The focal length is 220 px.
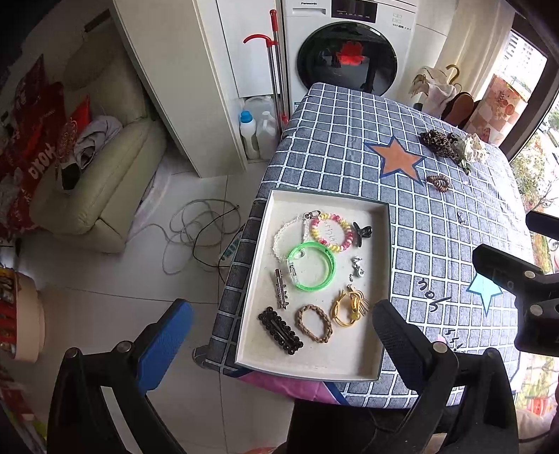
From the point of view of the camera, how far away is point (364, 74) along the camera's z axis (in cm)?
81.6

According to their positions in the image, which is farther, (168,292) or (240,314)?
(168,292)

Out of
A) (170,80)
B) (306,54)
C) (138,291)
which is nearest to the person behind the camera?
(170,80)

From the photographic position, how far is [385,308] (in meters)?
0.09

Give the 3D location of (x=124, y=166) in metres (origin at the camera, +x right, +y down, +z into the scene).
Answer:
(-0.649, -0.264, 0.720)

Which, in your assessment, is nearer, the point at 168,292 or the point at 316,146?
the point at 316,146

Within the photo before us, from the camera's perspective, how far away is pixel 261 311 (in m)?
0.32

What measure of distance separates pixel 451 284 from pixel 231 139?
97.2 cm

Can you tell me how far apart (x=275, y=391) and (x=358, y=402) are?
135 mm

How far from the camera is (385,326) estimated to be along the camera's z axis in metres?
0.09

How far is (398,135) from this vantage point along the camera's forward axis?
0.47 meters

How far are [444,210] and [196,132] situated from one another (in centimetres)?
96.0

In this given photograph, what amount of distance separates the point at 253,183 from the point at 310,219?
800 millimetres

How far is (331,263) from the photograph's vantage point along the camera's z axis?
0.33 meters

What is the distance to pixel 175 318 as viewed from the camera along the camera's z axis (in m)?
0.09

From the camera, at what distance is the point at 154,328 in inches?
3.00

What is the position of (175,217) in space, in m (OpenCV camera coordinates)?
(-0.553, -0.056, 1.072)
